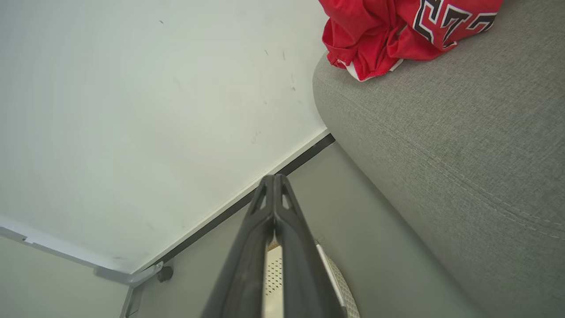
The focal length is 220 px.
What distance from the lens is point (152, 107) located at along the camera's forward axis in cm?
58.6

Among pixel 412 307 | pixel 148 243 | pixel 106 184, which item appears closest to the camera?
pixel 412 307

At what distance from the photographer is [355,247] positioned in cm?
52.8

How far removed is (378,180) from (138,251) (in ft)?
3.43

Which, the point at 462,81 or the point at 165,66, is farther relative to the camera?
the point at 165,66

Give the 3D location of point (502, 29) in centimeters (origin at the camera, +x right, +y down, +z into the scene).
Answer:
(21.5, -14.4, 18.9)

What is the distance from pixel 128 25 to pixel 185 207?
0.59m

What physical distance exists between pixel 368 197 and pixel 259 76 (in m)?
0.45

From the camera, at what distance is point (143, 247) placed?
923mm

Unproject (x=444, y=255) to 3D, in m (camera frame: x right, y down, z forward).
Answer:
(0.186, 0.091, 0.236)

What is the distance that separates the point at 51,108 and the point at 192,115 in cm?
36.7

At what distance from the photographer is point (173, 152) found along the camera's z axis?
2.232 feet

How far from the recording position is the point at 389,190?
307 mm

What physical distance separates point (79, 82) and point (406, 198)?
76.4 centimetres

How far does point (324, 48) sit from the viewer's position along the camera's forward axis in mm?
577

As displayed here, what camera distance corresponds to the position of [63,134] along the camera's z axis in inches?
22.82

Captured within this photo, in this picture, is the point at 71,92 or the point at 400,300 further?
the point at 71,92

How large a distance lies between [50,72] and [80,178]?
336mm

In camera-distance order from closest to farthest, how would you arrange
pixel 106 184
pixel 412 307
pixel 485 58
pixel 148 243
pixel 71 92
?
pixel 485 58 → pixel 412 307 → pixel 71 92 → pixel 106 184 → pixel 148 243

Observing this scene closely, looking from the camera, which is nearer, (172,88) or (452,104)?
(452,104)

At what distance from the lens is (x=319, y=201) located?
0.67 m

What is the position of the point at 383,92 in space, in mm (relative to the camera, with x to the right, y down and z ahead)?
(132, -109, 274)

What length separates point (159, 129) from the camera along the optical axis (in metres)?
0.63
